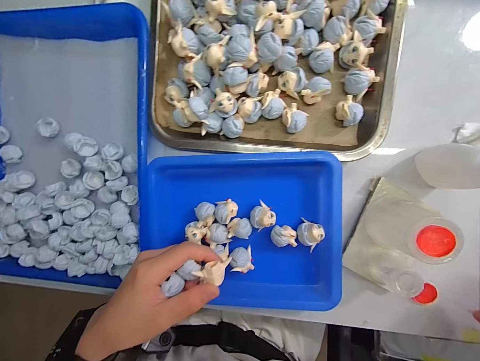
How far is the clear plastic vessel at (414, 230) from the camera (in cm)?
20.4
